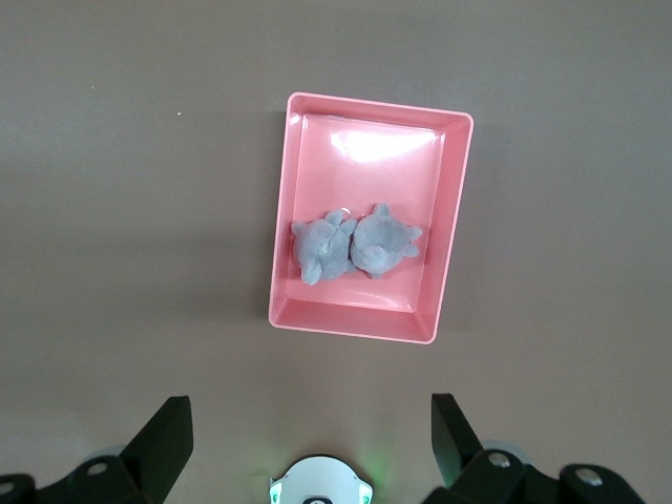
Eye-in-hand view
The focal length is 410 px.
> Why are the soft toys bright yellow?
They aren't yellow; they're greyish blue.
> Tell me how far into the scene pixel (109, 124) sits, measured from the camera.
62.0 cm.
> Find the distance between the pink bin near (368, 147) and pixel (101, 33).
42.7 cm.
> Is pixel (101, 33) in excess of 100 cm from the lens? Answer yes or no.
No.
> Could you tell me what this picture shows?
Two small grey-blue plush toys lie side by side in a pink rectangular tray on a plain grey surface, with black gripper fingers and a white device at the bottom edge.
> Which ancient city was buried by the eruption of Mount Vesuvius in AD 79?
Pompeii
